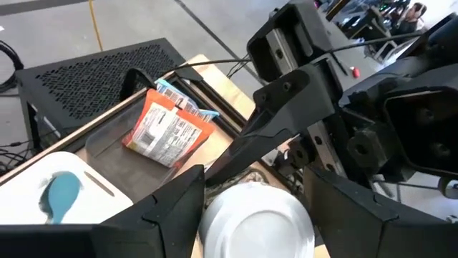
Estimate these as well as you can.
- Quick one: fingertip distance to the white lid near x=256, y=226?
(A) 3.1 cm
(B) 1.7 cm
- (A)
